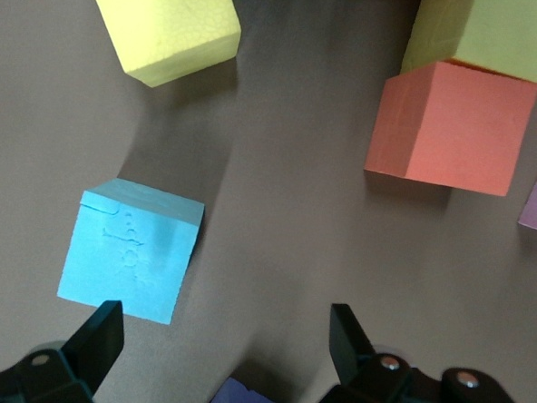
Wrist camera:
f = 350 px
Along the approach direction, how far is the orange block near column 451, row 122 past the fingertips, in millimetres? 29 millimetres
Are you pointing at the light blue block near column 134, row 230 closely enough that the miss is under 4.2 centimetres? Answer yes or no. no
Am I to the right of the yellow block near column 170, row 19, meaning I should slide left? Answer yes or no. yes
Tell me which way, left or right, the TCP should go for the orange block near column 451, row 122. right
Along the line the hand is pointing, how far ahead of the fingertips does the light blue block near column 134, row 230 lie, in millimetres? 21 millimetres
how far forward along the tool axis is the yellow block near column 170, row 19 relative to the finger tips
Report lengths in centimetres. 1.2 centimetres
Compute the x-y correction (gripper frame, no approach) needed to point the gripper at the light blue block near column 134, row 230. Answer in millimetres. left: 49 millimetres / up: 39 millimetres
